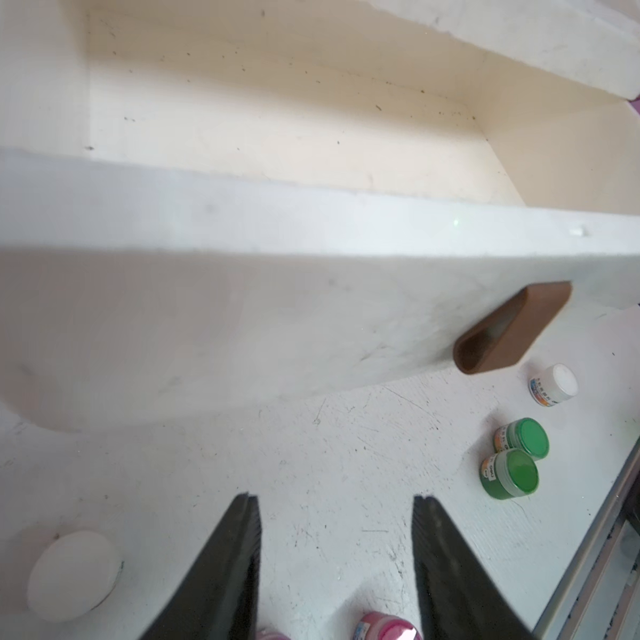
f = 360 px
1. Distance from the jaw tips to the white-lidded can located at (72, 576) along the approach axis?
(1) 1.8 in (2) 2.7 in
1
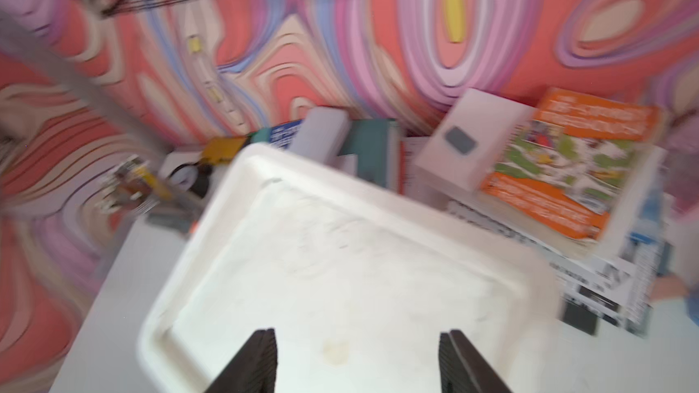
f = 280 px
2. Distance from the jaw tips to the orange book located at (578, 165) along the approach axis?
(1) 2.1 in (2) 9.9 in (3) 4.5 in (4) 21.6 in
2
